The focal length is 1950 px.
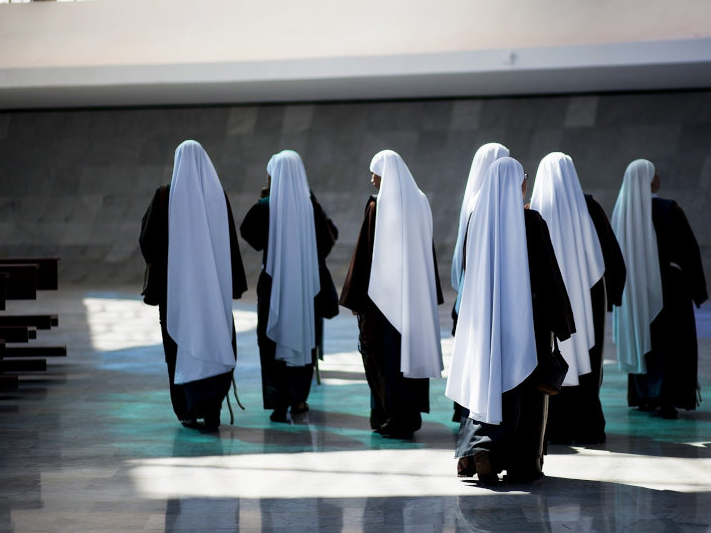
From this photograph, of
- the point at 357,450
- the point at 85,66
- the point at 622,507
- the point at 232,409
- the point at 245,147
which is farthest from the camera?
the point at 245,147

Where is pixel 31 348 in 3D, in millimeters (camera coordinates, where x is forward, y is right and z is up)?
(16923, -2813, -712)

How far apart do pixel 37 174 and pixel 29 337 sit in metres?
20.9

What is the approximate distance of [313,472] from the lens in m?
9.78

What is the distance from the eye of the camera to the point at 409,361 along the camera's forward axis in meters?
11.2

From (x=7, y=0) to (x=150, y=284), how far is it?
2188 centimetres

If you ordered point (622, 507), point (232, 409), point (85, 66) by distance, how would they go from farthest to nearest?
1. point (85, 66)
2. point (232, 409)
3. point (622, 507)

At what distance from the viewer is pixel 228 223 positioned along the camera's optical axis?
12422 mm

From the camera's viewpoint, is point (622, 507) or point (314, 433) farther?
point (314, 433)

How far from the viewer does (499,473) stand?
968cm

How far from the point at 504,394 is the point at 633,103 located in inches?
924

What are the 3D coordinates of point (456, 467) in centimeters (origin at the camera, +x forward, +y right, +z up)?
(980, 51, -101)

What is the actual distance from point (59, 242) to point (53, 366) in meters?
19.4

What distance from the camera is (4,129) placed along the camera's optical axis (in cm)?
3654

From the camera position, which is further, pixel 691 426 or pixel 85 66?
pixel 85 66

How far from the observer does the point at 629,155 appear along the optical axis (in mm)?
32123

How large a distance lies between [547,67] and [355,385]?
12549 millimetres

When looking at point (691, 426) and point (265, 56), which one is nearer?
point (691, 426)

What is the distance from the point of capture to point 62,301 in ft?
93.5

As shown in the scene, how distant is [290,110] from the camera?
114 ft

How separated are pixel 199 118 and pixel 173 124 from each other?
0.49 m

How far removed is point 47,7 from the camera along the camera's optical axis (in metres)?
32.1

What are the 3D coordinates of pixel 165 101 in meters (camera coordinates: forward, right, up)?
(34.50, -3.36, 2.92)
